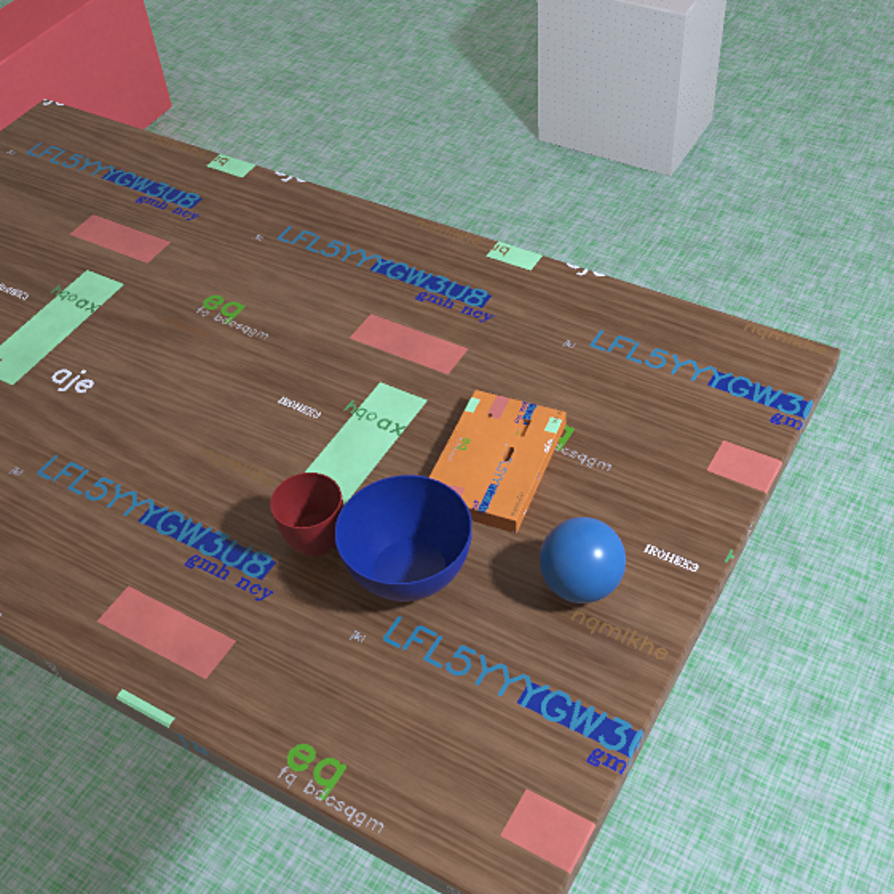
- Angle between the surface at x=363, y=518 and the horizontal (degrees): 70
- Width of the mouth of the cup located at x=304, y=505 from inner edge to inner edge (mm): 55
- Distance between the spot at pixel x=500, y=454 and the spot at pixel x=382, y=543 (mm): 130
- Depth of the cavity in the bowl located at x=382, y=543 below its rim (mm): 54
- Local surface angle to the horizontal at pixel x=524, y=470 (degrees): 0
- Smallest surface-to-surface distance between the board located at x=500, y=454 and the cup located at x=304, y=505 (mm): 67
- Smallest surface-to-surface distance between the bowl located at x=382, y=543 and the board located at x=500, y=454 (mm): 19
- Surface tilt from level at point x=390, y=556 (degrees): 2
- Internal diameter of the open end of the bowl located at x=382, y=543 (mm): 104
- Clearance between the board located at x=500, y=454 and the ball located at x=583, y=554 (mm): 42
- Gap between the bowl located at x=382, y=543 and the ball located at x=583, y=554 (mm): 54
